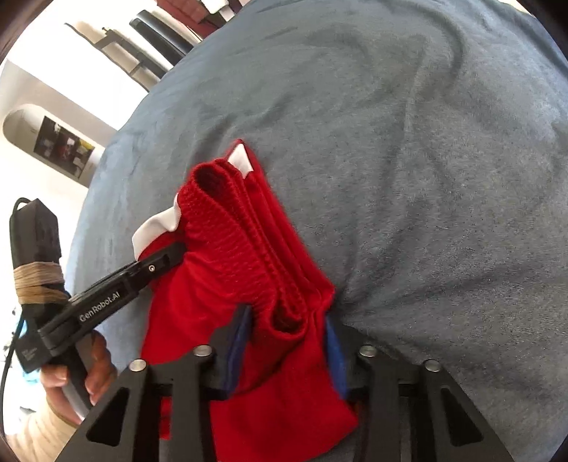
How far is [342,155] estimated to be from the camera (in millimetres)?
119

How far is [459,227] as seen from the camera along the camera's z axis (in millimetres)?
74

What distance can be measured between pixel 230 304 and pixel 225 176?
68 mm

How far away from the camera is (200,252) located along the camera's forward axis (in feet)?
0.411

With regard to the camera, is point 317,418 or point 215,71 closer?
point 317,418

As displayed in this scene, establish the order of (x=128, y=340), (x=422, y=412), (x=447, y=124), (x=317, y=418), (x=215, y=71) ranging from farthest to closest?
(x=215, y=71) → (x=128, y=340) → (x=447, y=124) → (x=317, y=418) → (x=422, y=412)

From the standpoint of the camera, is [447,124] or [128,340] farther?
[128,340]

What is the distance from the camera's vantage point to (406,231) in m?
0.086

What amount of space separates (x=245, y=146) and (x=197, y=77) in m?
0.376

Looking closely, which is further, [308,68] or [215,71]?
[215,71]

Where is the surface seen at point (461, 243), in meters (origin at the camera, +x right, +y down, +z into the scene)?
(0.073, 0.004, 0.072)

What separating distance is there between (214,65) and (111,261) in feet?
1.330

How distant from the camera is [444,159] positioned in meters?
0.088

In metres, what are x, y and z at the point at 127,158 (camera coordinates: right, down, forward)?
(-0.355, -0.172, 0.410)

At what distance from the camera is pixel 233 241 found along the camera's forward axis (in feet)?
0.367

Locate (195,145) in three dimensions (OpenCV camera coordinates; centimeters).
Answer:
(-8.9, -8.7, 20.6)

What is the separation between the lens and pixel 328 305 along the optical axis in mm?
91

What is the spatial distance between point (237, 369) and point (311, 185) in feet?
0.315

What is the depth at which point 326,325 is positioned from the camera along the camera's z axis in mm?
86

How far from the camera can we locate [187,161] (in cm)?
20.3

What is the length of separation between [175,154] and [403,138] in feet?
0.782

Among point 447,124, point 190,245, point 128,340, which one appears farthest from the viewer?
point 128,340

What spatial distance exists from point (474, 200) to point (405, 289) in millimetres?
53
